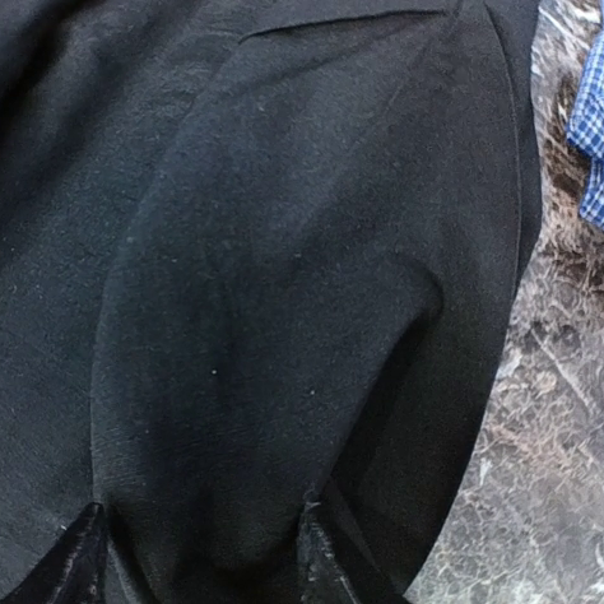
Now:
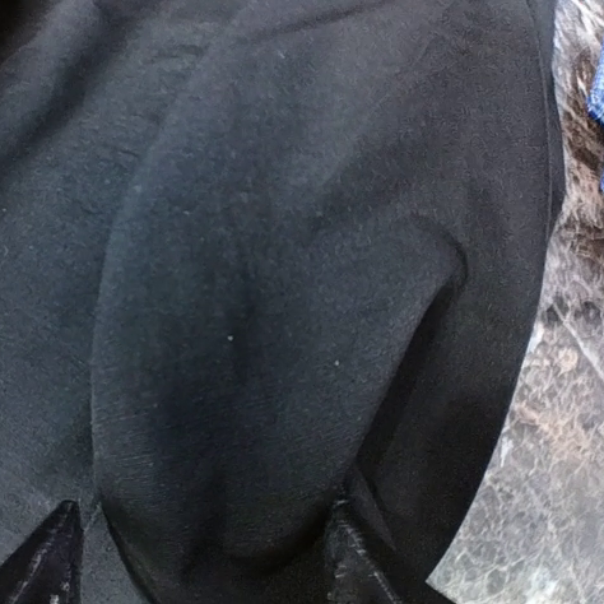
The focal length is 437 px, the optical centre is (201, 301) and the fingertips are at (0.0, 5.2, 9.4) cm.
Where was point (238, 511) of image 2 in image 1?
[223, 527]
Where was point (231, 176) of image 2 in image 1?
[214, 225]
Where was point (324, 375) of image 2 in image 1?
[301, 403]
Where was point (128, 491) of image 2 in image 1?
[124, 508]
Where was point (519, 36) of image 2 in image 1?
[491, 73]
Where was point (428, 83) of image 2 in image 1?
[402, 126]
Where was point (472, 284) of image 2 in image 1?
[447, 315]
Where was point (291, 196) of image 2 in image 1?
[271, 241]
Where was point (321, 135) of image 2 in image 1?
[299, 182]
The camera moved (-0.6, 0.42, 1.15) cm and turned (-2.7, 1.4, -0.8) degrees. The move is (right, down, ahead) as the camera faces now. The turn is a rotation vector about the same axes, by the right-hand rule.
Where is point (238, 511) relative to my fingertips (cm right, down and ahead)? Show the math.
Match in image 1: (223, 527)
Lens distortion: noticeable, but triangulation still works here
Corrected for the turn = (223, 527) rotated by (2.7, -1.4, 0.8) degrees = (209, 502)
Disparity in x = 209 - 238 = -29 px
Pixels from centre = 209 - 201 = 8 px
Depth = (focal length * move right - pixels from centre * move ahead) / disparity = (437 * (-0.6) - 8 * 1.15) / (-29) = (-262.2 - 9.2) / (-29) = -271.4 / (-29) = 9.4 cm
Right of the camera: about 0.9 cm
Down from the camera: about 4.9 cm
Offset = (right, down, depth) - fingertips = (0.9, 4.9, 9.4) - (0.0, 5.2, 9.4) = (0.9, -0.3, 0.0) cm
If I closed now, would that point be between the fingertips? yes
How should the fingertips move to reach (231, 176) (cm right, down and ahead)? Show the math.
Match in image 1: (214, 225)
Lens distortion: small
Corrected for the turn = (214, 225) rotated by (2.7, -1.4, 0.8) degrees = (205, 204)
Disparity in y = 204 - 176 = 28 px
Pixels from centre = 204 - 301 = -97 px
Depth = (focal length * move down - pixels from centre * move ahead) / disparity = (437 * 0.42 - (-97) * 1.15) / 28 = (183.54 - (-111.55)) / 28 = 295.09 / 28 = 10.5 cm
Right of the camera = (x - centre x) * depth / focal length = (231 - 201) * 10.5 / 437 = 0.7 cm
Down from the camera = (y - centre y) * depth / focal length = (176 - 301) * 10.5 / 437 = -3.0 cm
Offset = (right, down, depth) - fingertips = (0.7, -3.0, 10.5) - (0.0, 5.2, 9.4) = (0.7, -8.2, 1.1) cm
If I closed now, would that point be between the fingertips? no
